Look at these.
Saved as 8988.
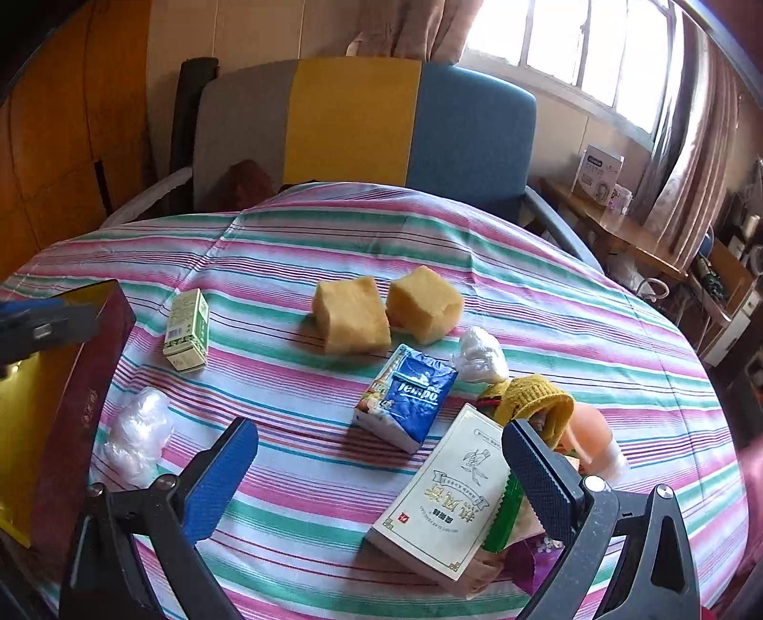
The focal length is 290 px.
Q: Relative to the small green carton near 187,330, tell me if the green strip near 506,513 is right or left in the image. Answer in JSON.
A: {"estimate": "right"}
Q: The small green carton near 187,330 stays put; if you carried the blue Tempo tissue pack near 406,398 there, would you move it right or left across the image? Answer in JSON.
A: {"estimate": "left"}
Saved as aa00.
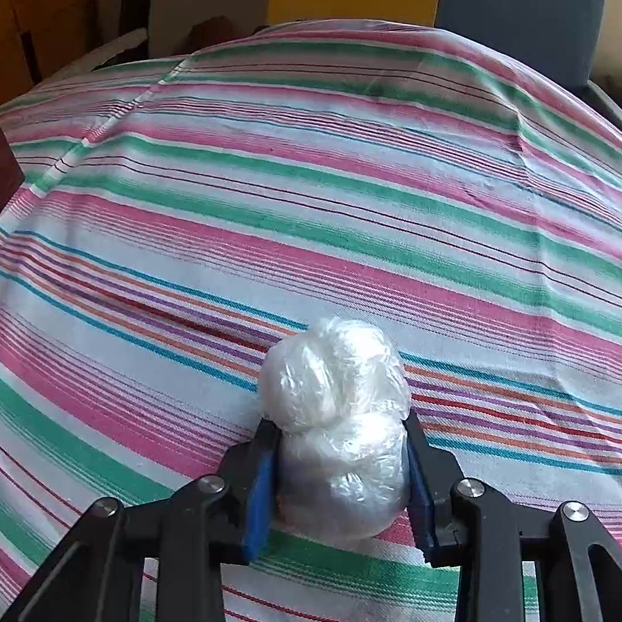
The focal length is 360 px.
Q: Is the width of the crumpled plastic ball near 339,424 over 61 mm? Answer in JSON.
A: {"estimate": false}
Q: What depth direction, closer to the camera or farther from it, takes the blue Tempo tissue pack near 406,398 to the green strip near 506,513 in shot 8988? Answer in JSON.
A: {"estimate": "closer"}
